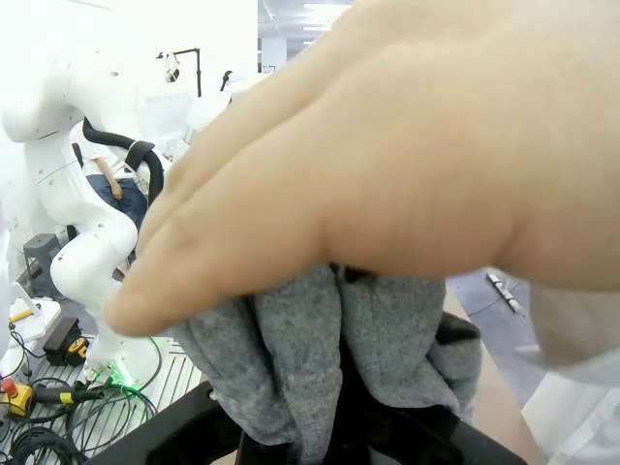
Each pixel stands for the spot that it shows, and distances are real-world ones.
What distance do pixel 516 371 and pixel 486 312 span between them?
54.7 centimetres

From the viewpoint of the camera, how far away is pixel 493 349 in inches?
70.30

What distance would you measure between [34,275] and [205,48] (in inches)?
112.98

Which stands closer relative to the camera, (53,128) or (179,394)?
(53,128)

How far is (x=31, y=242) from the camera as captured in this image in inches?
89.45

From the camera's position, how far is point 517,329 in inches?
75.39

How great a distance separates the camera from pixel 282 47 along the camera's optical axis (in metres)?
6.12

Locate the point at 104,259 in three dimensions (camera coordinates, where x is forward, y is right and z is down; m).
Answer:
(0.624, -0.416, 0.033)

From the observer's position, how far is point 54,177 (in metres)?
0.57

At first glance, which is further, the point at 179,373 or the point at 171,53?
the point at 171,53

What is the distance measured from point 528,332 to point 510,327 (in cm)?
13.1

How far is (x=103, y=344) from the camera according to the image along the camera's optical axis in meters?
0.70

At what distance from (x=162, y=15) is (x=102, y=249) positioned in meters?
3.72

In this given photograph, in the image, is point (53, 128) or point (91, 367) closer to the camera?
point (53, 128)

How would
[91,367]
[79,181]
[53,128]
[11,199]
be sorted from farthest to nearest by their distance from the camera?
[11,199]
[91,367]
[79,181]
[53,128]

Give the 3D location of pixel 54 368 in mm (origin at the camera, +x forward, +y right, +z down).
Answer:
(745, -709, 349)

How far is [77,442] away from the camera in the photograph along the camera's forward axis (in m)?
0.56

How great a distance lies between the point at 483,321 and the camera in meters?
2.02

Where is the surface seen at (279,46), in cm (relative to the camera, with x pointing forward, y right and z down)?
(609.7, -60.4, -380.9)

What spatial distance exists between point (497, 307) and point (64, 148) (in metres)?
2.44

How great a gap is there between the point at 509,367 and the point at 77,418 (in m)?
1.96

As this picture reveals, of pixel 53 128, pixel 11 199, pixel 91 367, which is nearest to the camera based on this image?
pixel 53 128

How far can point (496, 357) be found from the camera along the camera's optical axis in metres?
1.73
